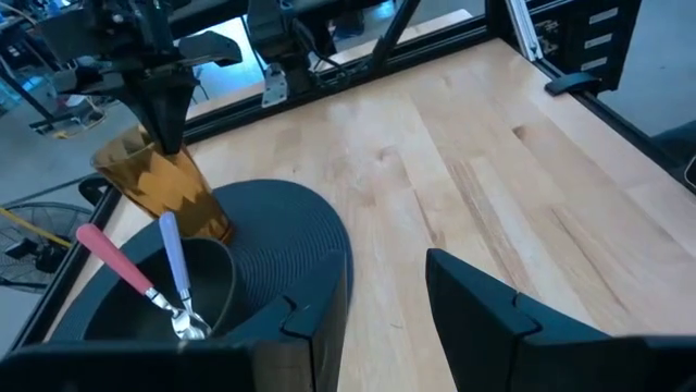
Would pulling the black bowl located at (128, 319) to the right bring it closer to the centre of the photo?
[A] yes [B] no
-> A
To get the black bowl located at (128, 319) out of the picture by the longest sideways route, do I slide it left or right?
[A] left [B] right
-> B
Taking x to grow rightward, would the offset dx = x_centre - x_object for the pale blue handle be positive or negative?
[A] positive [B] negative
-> A
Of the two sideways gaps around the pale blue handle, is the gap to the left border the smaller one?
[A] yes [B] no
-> A
